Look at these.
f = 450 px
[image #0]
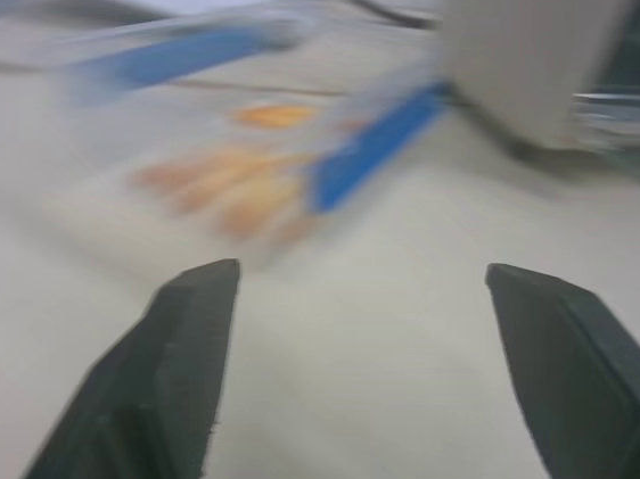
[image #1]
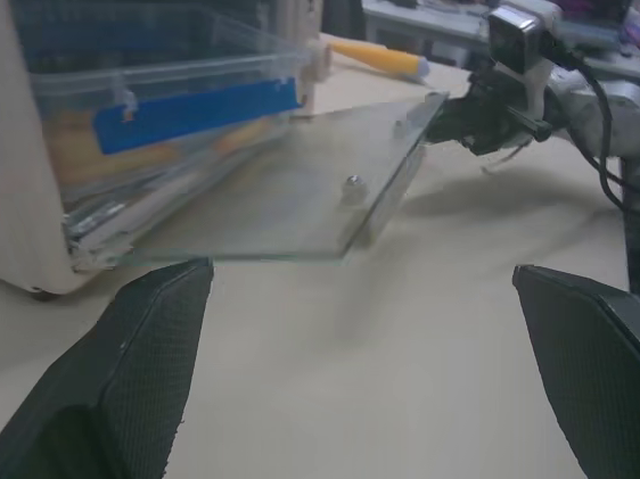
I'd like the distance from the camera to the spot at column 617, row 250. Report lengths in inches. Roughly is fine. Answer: Depth: 13 inches.
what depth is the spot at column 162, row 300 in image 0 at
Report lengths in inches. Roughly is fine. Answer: The depth is 3 inches.
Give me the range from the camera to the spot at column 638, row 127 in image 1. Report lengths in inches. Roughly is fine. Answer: It's roughly 14 inches from the lens.
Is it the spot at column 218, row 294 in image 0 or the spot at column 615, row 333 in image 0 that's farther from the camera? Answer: The spot at column 218, row 294 in image 0 is further away.
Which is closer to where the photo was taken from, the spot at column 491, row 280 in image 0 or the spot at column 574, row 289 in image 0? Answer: The spot at column 574, row 289 in image 0 is closer.
